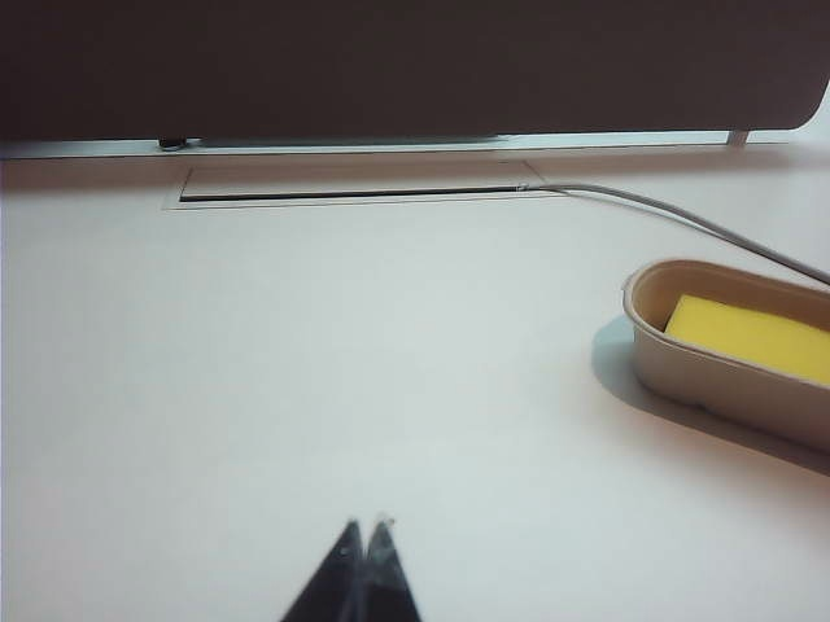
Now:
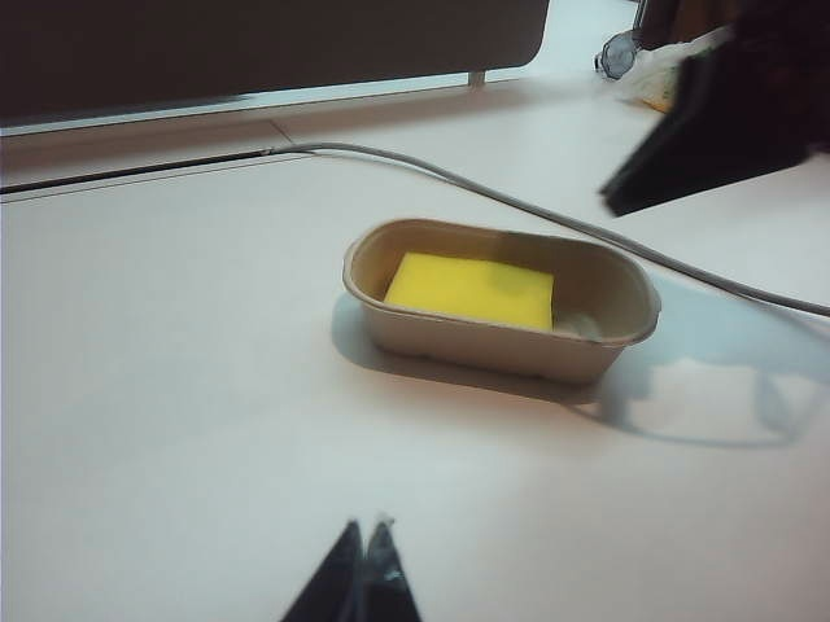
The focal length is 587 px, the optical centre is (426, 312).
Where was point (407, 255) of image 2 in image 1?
[685, 297]
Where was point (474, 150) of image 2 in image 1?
[739, 207]
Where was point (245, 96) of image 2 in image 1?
[499, 137]
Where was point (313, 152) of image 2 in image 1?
[566, 192]
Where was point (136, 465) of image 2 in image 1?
[408, 449]
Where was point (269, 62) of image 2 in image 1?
[533, 107]
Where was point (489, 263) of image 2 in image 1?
[781, 319]
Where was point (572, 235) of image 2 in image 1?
out of view
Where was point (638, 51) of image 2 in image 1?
out of view
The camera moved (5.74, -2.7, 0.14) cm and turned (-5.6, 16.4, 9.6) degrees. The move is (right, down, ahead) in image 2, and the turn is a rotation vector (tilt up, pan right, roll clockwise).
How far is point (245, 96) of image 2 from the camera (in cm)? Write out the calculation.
Same point in image 1: (499, 137)
Lens distortion: small
Corrected for the turn = (499, 137) rotated by (5.6, -16.4, -9.6) degrees = (293, 74)
Parallax in x = 293 - 245 = 48 px
Pixels from centre = 293 - 426 = -133 px
Depth = (focal length * move right - pixels from centre * move ahead) / parallax = (587 * 5.74 - (-133) * 0.14) / 48 = (3369.38 - (-18.62)) / 48 = 3388 / 48 = 70.6 cm
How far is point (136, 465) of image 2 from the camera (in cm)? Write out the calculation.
Same point in image 1: (408, 449)
Lens distortion: small
Corrected for the turn = (408, 449) rotated by (5.6, -16.4, -9.6) degrees = (256, 410)
Parallax in x = 256 - 136 = 120 px
Pixels from centre = 256 - 426 = -170 px
Depth = (focal length * move right - pixels from centre * move ahead) / parallax = (587 * 5.74 - (-170) * 0.14) / 120 = (3369.38 - (-23.8)) / 120 = 3393.18 / 120 = 28.3 cm
